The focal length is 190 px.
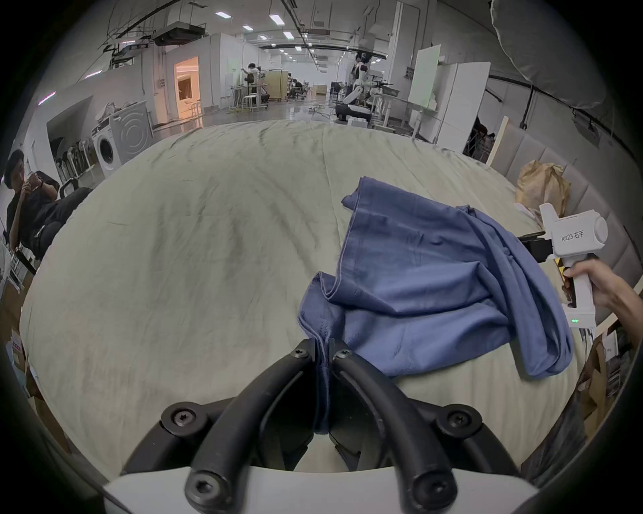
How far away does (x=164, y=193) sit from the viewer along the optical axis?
0.920ft

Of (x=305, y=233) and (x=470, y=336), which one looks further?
(x=305, y=233)

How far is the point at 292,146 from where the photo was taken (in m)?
0.451

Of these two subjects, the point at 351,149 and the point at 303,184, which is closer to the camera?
the point at 303,184

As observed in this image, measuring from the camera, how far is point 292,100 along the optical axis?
4900 mm

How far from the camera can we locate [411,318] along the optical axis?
158mm

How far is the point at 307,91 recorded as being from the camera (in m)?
4.692

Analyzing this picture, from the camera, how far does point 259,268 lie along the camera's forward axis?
0.192 metres

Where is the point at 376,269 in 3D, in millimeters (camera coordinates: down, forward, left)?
(12, 188, -56)

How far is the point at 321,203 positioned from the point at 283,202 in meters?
0.057

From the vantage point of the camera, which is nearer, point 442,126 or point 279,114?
point 442,126

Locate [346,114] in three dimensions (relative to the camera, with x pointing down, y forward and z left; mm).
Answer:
(-2708, 2922, -465)

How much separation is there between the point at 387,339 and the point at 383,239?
115mm

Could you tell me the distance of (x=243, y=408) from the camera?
0.048m

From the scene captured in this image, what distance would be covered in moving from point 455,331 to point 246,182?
14.49 inches

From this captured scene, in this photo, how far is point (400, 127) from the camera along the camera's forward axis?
3465 mm

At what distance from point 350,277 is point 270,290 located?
0.078 metres

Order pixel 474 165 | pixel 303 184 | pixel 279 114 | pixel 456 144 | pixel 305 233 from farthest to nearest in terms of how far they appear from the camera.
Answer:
pixel 279 114, pixel 456 144, pixel 474 165, pixel 303 184, pixel 305 233

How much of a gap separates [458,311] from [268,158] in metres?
0.447

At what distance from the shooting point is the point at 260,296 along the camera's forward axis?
17.2 centimetres

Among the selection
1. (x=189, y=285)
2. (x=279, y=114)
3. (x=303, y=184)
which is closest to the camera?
(x=189, y=285)

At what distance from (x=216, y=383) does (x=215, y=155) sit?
504 mm

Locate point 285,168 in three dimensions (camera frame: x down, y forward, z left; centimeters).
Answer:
(-18.1, 35.3, 7.2)
